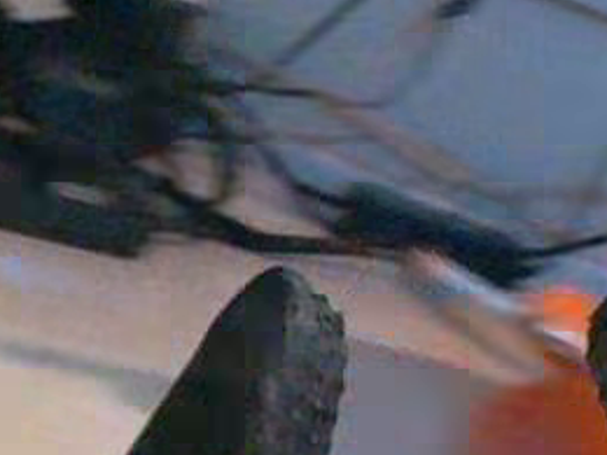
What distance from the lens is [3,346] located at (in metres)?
0.348

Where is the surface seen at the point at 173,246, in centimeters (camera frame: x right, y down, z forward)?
(-6.6, 1.1, 49.9)

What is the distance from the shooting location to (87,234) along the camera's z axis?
1.447 ft

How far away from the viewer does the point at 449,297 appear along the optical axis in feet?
1.847

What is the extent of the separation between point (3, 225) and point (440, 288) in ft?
0.857

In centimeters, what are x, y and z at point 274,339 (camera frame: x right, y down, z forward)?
(-0.2, 1.0, 8.6)

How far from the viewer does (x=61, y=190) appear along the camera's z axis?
437 mm

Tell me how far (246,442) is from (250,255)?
45.3 cm

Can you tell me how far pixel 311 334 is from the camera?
93 mm

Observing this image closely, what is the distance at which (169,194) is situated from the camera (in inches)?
21.27

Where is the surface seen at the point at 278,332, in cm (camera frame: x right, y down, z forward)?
(-0.2, 1.0, 8.7)

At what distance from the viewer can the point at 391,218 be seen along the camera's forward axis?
2.023ft

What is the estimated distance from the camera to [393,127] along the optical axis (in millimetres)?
680

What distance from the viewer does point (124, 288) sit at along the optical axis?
1.415ft
